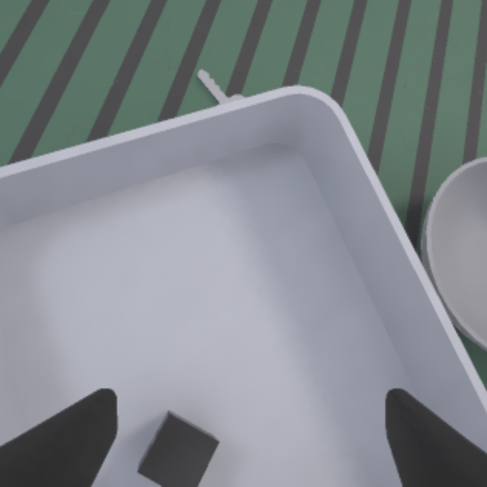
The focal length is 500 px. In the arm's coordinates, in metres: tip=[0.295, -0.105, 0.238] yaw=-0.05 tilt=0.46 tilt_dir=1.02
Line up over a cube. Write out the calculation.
Cube: pixel (178, 453)
Going straight down, the gripper lands at: (205, 394)
Error right in the picture ≈ -0.016 m
Error up in the picture ≈ -0.026 m
Picture right, in the arm's axes = (cos(yaw), sin(yaw)) = (cos(-0.05), sin(-0.05)) = (0.999, -0.050)
Picture up, in the arm's axes = (-sin(yaw), cos(yaw)) = (0.050, 0.999)
Move = error right · picture right + error up · picture up = -0.016 · (0.999, -0.050) + (-0.026) · (0.050, 0.999) = (-0.017, -0.025) m
Target = tip + move = (0.295, -0.105) + (-0.017, -0.025) = (0.278, -0.130) m
Distance to move = √((-0.017)² + (-0.025)²) = 0.030 m
Already lined up (within 0.02 m)? 0.030 ≥ 0.02, so no
